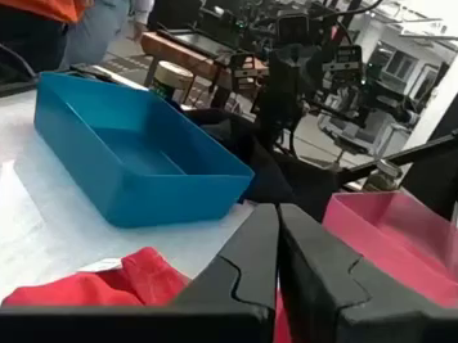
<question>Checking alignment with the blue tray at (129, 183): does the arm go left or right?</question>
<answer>left</answer>
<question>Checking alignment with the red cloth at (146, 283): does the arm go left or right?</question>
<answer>left</answer>
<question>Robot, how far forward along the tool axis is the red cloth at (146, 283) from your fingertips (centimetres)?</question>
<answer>around 16.5 centimetres</answer>
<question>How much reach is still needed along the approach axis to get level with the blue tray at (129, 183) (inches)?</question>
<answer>around 10.1 inches</answer>
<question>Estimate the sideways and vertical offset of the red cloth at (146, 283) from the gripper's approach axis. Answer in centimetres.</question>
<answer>8.3 centimetres to the left; 14.4 centimetres down</answer>
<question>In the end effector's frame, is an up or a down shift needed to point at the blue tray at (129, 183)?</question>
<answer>down</answer>
